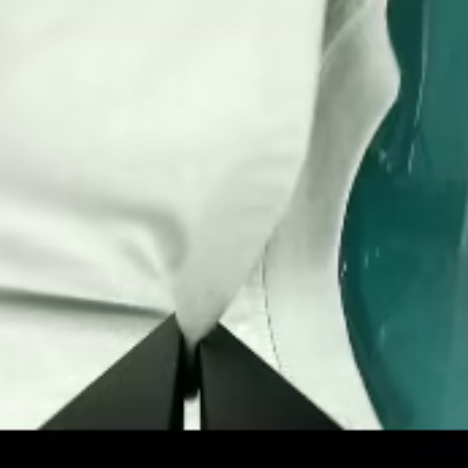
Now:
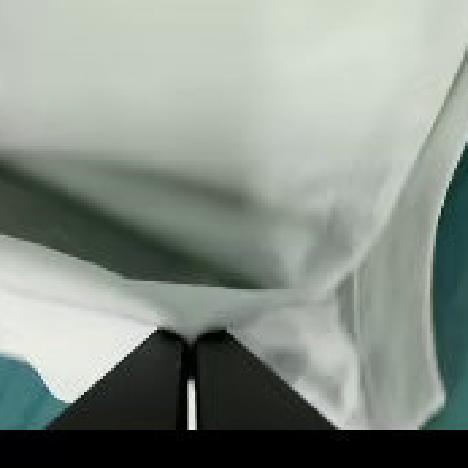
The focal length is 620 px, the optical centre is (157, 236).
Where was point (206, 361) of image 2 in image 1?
on the gripper
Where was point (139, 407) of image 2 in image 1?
on the gripper
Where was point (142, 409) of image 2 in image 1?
on the gripper
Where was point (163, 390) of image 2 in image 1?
on the gripper
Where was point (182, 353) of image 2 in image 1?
on the gripper
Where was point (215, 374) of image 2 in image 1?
on the gripper
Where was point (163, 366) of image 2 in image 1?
on the gripper
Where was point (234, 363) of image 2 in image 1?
on the gripper
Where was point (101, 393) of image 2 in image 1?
on the gripper
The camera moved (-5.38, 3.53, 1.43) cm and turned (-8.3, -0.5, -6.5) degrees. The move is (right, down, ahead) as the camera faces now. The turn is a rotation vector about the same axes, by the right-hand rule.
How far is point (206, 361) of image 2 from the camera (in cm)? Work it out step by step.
Match in image 1: it moves with the camera, so can't triangulate
Estimated depth ≈ 13.4 cm
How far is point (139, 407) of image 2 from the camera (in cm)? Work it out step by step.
Match in image 1: it moves with the camera, so can't triangulate
Estimated depth ≈ 11.1 cm
